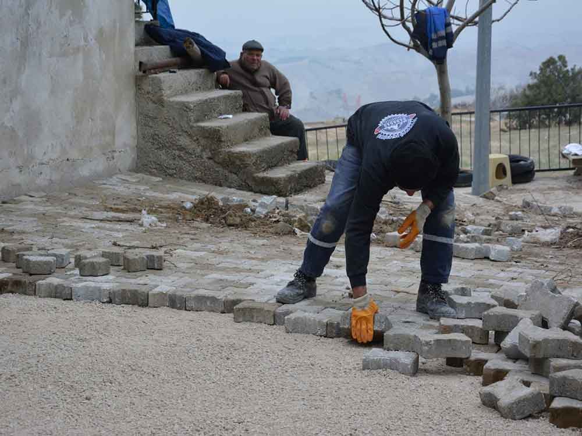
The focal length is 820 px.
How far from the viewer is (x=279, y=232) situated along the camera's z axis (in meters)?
7.87

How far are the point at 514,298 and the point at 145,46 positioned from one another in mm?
6754

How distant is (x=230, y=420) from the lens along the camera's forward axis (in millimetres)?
3643

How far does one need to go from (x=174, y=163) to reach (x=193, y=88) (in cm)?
105

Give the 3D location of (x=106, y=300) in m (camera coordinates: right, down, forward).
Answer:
(-1.26, 0.56, 5.58)

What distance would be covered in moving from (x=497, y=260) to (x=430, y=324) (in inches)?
92.0

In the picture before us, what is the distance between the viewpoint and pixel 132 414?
146 inches

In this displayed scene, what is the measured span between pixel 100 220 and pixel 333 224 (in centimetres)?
349

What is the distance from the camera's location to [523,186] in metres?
12.5

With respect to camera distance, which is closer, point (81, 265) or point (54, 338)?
point (54, 338)

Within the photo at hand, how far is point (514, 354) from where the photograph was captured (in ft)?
13.6

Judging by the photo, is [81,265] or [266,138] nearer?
[81,265]

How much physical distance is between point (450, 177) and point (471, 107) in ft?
69.3

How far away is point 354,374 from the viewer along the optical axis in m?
4.22

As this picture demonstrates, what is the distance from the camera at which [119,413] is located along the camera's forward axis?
3.72 metres

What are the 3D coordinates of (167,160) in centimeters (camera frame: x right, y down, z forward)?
(-150, -70, 992)

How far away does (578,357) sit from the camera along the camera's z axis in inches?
155

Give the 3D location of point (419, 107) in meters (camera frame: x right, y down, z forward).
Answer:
(0.72, -0.62, 4.59)

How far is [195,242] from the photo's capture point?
23.9ft

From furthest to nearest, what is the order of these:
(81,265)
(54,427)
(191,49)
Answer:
(191,49) → (81,265) → (54,427)

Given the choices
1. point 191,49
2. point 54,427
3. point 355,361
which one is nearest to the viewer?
point 54,427

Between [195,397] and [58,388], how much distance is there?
69cm

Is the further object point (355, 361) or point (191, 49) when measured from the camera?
point (191, 49)
